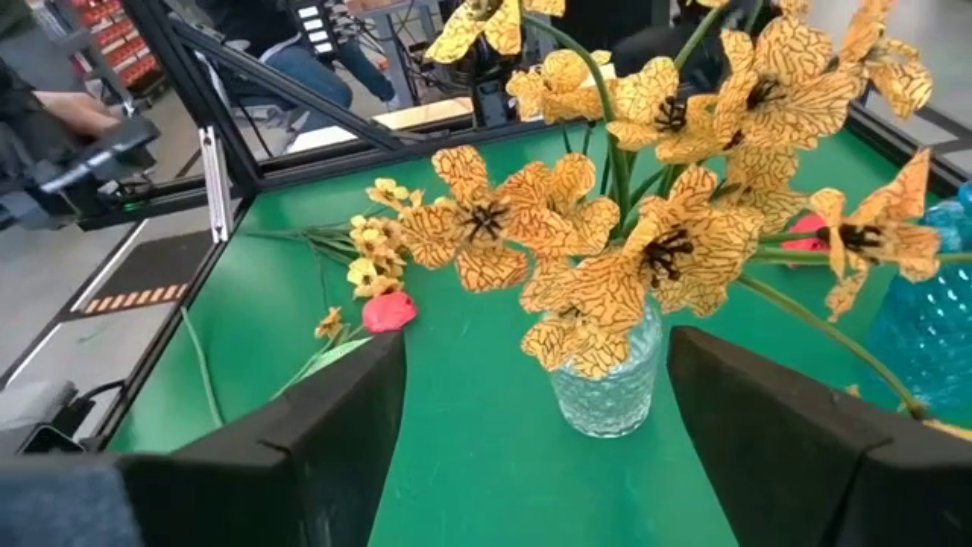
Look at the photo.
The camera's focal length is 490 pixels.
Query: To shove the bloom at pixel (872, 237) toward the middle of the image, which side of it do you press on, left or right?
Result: right
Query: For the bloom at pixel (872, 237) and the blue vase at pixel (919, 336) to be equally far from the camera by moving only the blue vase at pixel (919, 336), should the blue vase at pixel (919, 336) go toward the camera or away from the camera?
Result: toward the camera
